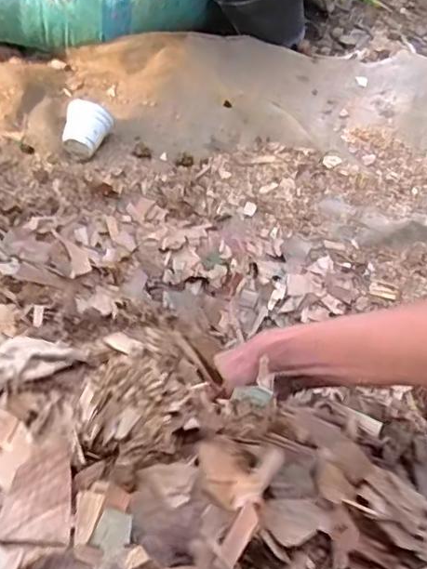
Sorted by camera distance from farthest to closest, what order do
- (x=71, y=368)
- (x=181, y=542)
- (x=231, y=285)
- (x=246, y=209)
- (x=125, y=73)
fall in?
(x=125, y=73) > (x=246, y=209) > (x=231, y=285) > (x=71, y=368) > (x=181, y=542)

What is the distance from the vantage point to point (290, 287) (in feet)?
2.454

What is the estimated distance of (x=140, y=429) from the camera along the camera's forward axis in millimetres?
348

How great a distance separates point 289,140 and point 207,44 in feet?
0.841

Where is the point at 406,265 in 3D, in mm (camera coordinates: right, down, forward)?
(288, -30, 782)

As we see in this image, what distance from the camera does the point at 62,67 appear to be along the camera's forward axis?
1015 millimetres

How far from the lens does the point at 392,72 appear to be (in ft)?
3.259

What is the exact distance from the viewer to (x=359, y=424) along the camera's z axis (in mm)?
444

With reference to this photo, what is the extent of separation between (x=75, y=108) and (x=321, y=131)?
0.415m

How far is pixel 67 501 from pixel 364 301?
0.517 metres

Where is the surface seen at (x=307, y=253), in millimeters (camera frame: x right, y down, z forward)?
(140, -49, 790)

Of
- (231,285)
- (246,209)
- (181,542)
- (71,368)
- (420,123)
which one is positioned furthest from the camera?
(420,123)

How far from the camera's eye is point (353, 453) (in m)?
0.441

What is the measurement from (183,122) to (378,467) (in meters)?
0.684

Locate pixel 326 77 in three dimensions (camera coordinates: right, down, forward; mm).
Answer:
(221, -404, 998)

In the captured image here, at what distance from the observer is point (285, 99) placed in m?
0.941

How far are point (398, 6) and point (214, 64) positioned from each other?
0.515 meters

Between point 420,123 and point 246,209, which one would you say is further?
point 420,123

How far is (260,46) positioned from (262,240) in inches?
17.33

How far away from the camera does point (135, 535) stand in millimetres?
325

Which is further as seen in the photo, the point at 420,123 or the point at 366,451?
the point at 420,123

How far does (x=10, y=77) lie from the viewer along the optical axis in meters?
0.977

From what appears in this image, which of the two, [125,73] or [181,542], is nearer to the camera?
[181,542]
